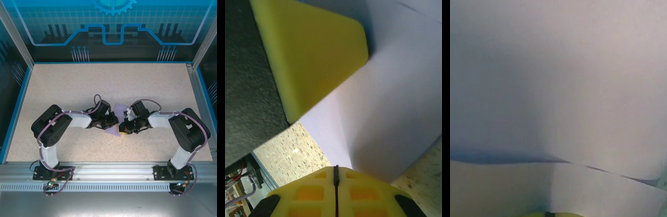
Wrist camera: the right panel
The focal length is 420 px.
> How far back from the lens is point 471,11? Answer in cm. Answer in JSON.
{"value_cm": 6.4}
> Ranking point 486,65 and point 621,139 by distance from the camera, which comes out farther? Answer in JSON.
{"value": "point 621,139"}
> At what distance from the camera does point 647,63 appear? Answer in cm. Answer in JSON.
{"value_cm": 10.2}
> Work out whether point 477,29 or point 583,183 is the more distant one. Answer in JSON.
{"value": "point 583,183"}
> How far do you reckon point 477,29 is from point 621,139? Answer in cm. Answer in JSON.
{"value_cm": 5.4}
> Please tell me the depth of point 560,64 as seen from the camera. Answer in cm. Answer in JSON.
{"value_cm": 8.1}
